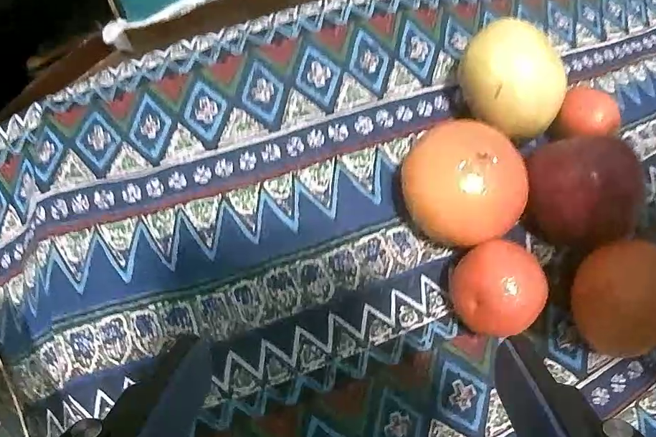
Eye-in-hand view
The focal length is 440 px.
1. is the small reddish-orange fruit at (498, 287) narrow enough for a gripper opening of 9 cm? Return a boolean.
true
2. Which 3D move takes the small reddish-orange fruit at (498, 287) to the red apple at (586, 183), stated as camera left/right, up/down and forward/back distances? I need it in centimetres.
right: 5.0 cm, up: 4.9 cm, forward: 0.4 cm
